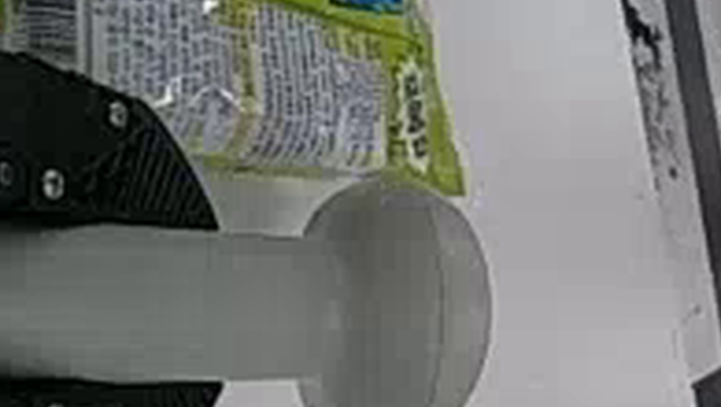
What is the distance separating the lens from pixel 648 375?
0.561m

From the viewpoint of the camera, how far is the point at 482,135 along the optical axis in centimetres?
47.4

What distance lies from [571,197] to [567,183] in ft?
0.034

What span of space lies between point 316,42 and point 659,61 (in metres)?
2.586

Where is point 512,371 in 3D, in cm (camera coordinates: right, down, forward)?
(8.7, 9.6, 44.5)

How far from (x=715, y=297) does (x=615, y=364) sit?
2374mm

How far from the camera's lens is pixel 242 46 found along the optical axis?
0.935 ft

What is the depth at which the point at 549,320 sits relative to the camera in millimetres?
483

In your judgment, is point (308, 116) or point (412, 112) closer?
point (308, 116)

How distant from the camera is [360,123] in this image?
1.074 feet

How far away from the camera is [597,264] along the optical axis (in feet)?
1.768

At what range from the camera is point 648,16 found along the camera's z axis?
104.15 inches

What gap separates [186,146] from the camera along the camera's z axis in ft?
0.913

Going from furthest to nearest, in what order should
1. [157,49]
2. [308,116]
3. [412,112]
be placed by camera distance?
[412,112], [308,116], [157,49]

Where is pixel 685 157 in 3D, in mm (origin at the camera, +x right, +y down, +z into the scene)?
(1116, -161, 2672)

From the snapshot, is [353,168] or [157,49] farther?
[353,168]

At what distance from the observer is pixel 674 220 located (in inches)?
98.79

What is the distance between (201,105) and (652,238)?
0.438 metres

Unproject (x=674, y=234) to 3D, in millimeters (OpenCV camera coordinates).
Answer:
(1012, 98, 2489)

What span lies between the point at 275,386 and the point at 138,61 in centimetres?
14.1

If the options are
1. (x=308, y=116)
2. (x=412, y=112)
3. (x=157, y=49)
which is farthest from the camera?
(x=412, y=112)

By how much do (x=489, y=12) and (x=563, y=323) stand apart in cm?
19.8
